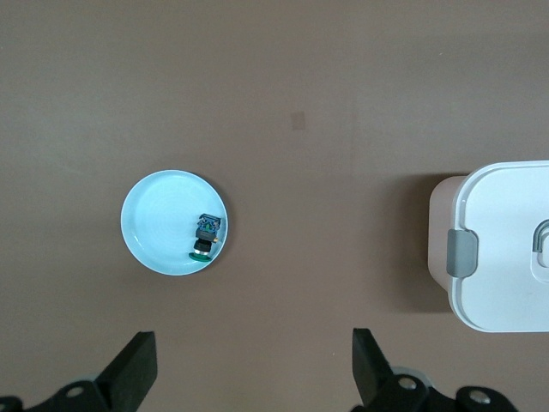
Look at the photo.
Operator: Is the light blue plate more than 40 cm wide, edge to edge?
Robot: No
